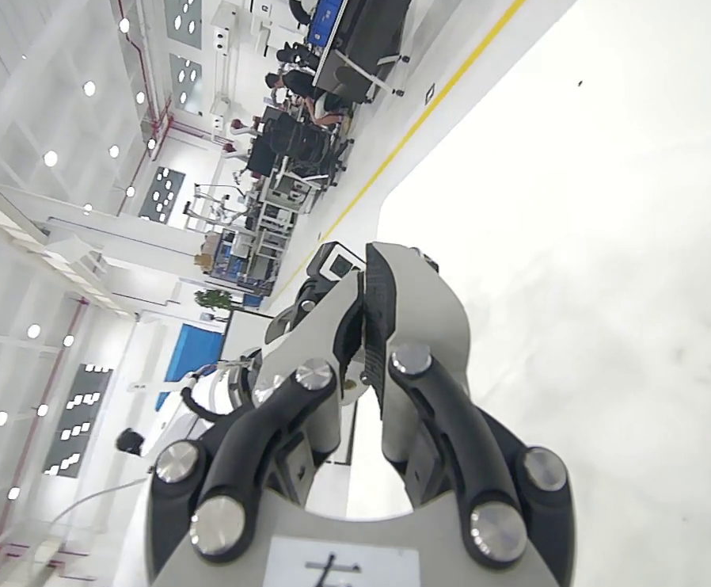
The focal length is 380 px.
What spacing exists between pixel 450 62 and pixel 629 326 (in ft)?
8.585

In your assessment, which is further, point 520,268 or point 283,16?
point 283,16

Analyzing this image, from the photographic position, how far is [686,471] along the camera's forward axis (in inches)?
7.35

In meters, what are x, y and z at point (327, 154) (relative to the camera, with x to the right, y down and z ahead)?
(-0.316, -1.772, 4.666)

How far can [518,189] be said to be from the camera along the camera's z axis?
0.346 metres

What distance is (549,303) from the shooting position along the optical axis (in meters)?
0.290

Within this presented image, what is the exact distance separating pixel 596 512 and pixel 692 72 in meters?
0.269

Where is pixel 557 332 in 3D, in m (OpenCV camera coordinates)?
(0.148, 0.027, 0.278)

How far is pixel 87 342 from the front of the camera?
17.751 ft

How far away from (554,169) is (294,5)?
405.3 centimetres

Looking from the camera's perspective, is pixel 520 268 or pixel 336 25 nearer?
pixel 520 268

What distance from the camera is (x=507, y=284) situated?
0.336m

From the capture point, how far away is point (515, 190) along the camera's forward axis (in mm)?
348

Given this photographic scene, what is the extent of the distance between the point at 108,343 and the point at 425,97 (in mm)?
5540

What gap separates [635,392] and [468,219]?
242 millimetres

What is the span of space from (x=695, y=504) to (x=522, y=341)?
147mm

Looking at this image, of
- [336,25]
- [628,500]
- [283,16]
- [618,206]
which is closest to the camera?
[628,500]

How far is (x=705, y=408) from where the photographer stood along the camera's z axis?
184mm

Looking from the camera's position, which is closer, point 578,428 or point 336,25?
point 578,428

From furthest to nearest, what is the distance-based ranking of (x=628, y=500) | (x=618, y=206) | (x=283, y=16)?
1. (x=283, y=16)
2. (x=618, y=206)
3. (x=628, y=500)

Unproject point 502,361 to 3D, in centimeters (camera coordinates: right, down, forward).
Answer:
(12.6, 5.6, 32.6)

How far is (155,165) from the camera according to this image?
5.849 m

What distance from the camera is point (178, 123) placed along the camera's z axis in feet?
19.526
